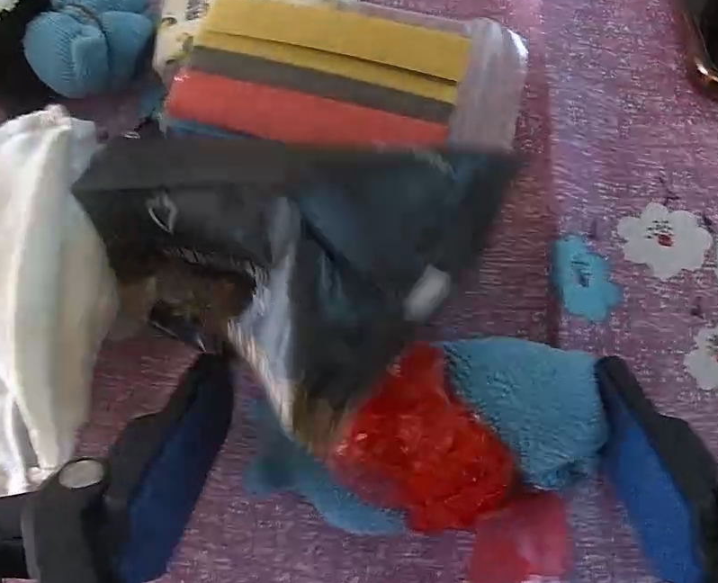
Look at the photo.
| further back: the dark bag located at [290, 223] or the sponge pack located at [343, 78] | sponge pack |
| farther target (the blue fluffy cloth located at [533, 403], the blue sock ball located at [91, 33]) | blue sock ball |
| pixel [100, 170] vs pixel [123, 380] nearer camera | pixel [100, 170] |
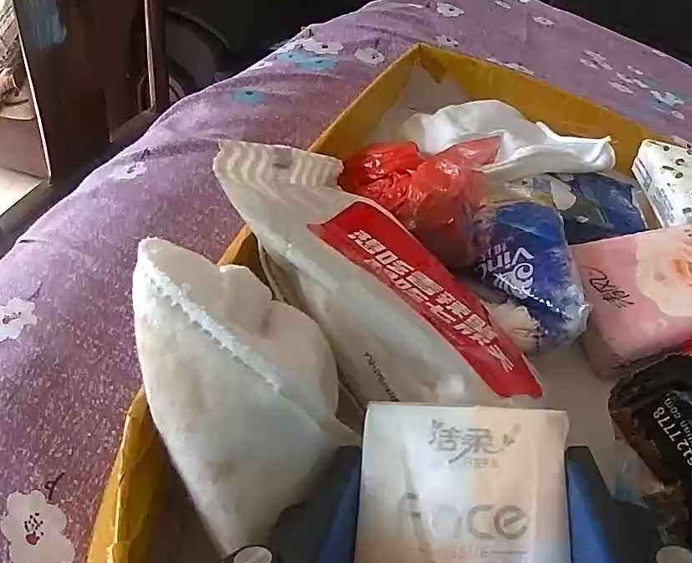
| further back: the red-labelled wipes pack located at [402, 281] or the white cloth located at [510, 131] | white cloth |
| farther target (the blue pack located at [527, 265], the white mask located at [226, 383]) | blue pack |
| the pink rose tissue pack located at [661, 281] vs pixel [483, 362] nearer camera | pixel [483, 362] |
